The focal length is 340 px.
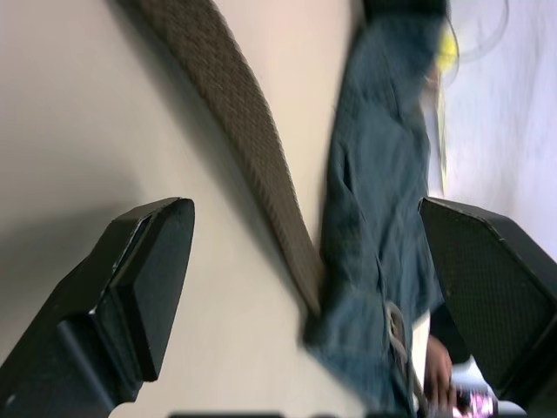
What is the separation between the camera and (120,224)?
0.237 ft

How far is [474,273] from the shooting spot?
7.4cm

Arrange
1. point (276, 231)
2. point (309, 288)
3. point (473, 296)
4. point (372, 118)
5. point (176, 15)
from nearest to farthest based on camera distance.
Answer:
point (473, 296) → point (176, 15) → point (276, 231) → point (309, 288) → point (372, 118)

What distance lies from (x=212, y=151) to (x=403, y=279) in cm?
31.4

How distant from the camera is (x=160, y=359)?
7.2 centimetres

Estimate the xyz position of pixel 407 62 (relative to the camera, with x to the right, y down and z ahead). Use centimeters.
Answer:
(12.1, -13.5, 31.4)

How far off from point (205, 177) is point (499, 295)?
0.10 metres

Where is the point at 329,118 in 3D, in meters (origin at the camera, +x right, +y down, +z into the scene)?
(0.036, -0.062, 0.236)

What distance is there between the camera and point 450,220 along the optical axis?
85 millimetres

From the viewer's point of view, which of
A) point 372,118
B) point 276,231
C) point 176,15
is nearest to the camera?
point 176,15

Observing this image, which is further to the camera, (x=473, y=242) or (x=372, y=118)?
(x=372, y=118)

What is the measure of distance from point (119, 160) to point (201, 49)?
43 mm

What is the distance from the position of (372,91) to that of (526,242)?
0.24m

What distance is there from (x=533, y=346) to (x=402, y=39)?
0.968ft

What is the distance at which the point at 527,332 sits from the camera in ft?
0.20

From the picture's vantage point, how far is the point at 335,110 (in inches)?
9.64

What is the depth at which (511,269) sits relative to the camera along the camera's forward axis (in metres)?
0.06

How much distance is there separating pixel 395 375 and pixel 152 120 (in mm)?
328

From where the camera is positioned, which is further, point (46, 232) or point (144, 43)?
point (144, 43)

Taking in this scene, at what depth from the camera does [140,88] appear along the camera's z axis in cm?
10.3

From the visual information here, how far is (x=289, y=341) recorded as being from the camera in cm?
19.7

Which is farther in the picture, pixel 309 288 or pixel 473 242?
pixel 309 288

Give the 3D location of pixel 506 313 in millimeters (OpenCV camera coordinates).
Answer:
(44, 20, 64)
